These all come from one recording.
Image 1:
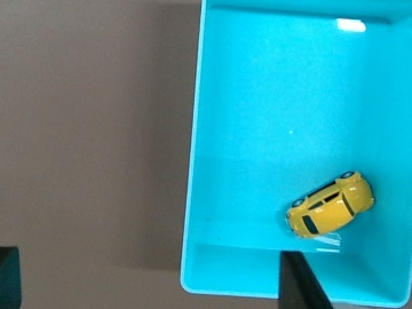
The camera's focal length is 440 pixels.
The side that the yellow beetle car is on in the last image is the right.
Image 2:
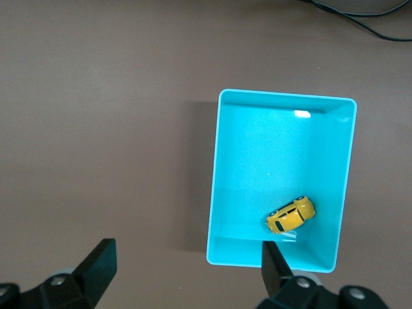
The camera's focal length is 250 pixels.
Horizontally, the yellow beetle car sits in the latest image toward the right.
